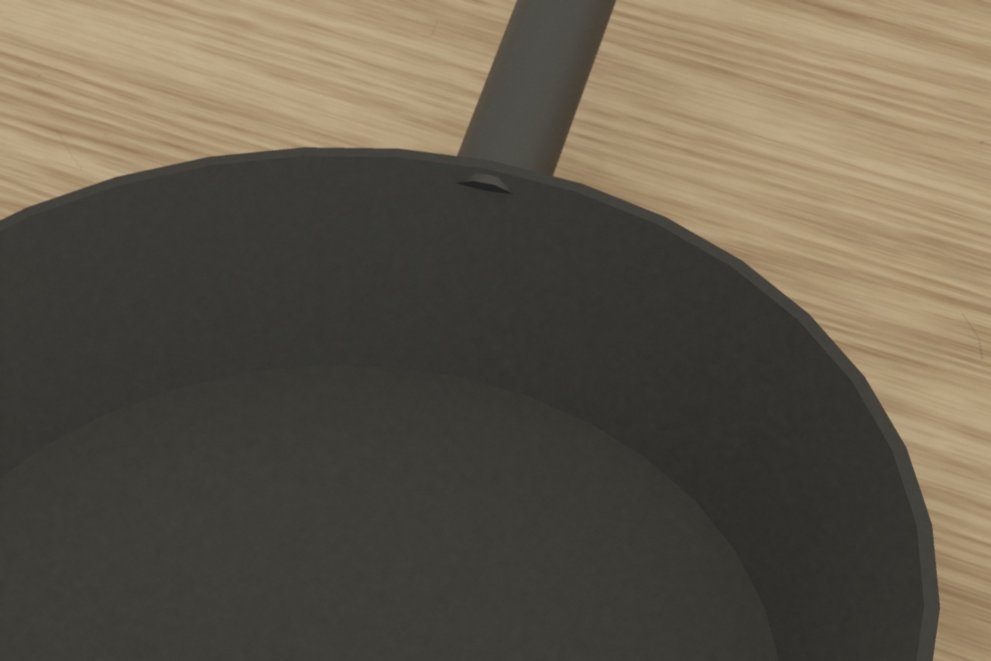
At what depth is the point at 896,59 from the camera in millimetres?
753

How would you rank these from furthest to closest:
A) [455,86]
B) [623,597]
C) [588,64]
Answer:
1. [455,86]
2. [588,64]
3. [623,597]

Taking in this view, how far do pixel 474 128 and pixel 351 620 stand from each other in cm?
11.9

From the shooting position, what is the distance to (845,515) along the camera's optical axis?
1.975ft

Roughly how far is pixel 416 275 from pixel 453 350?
1.8 cm

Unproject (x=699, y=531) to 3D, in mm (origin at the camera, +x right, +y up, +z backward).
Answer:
(43, -42, -634)

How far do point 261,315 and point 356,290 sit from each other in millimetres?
22

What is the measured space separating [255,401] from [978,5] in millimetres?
228

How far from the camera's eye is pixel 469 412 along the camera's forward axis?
660 millimetres

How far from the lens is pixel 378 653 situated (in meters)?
0.61

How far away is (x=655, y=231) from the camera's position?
0.64m

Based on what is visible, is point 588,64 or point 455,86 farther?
point 455,86

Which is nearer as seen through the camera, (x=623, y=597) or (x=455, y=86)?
(x=623, y=597)

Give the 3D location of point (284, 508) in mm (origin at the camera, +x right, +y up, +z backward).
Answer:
(-45, -38, -640)

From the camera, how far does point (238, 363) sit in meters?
0.67

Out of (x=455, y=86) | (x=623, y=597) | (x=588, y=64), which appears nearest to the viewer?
(x=623, y=597)

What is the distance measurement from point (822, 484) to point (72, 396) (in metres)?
0.17

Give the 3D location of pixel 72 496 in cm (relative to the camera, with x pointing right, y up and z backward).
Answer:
(-9.0, -3.6, -64.3)

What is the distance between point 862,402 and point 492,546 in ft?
0.28

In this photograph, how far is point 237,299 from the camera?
0.67 metres

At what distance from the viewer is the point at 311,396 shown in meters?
0.66

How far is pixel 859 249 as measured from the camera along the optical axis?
0.70 metres
